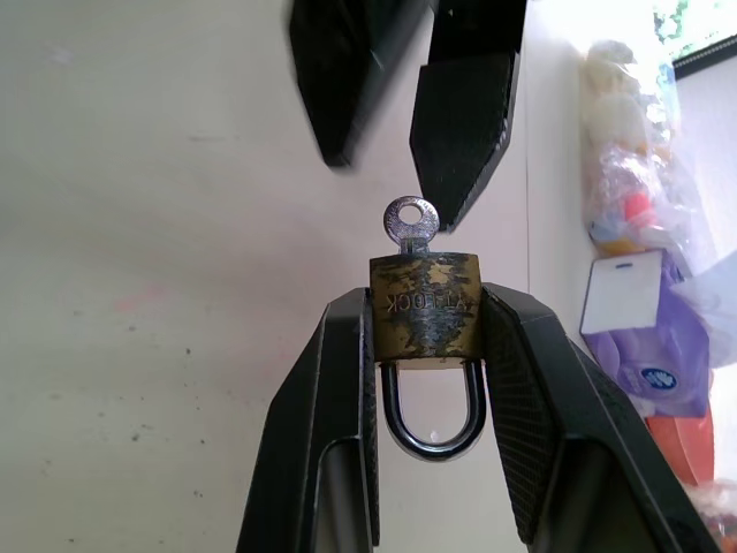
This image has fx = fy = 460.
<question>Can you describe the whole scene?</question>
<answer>A worn, brass-coloured padlock with a key sticking out of it is held between two black gripper jaws, with its metal shackle pointing down. Another set of black jaws comes in from above, near the key. Behind them is a pale, slightly marked surface, with a purple package and clear plastic bags of items along the right side.</answer>
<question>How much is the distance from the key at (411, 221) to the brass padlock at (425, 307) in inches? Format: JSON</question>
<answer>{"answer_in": 0.9}</answer>
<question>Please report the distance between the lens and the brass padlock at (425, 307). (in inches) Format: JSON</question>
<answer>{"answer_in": 3.6}</answer>
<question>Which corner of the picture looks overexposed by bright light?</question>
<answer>The top right corner looks overexposed.</answer>
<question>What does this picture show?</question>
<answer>Black gripper jaws hold a worn brass padlock with a key in it over a pale surface, while another pair of black jaws reaches in from the top.</answer>
